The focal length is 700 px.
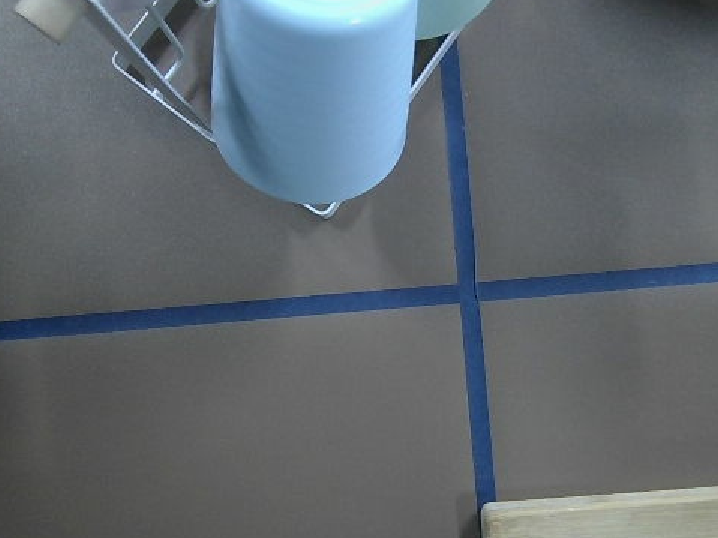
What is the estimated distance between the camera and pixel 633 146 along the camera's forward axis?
351 mm

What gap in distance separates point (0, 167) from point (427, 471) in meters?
0.266

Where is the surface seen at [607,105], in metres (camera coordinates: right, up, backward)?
(0.126, 0.083, -0.353)

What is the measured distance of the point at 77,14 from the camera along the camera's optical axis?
0.630 ft

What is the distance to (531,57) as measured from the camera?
356 millimetres

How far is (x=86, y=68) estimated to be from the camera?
366 mm

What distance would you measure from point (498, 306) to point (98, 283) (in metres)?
0.203

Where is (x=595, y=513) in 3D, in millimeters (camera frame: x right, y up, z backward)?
(114, -117, -326)

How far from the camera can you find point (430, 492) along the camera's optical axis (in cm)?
34.4

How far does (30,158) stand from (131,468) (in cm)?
16.5

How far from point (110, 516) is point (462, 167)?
250mm

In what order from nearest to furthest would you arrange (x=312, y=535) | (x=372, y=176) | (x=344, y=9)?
(x=344, y=9)
(x=372, y=176)
(x=312, y=535)

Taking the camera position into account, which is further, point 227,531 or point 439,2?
point 227,531

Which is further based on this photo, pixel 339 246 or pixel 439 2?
pixel 339 246

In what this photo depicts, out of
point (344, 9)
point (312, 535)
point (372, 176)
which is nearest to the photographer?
point (344, 9)

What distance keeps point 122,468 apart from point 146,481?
1.4 cm

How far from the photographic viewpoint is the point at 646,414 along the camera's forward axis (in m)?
0.341

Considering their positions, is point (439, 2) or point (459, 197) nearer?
point (439, 2)

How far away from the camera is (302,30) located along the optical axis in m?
0.198

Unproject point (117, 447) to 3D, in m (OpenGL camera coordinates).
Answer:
(-0.121, -0.090, -0.352)

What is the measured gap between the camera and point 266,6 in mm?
196

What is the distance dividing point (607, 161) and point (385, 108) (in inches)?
6.56

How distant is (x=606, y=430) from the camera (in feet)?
1.121
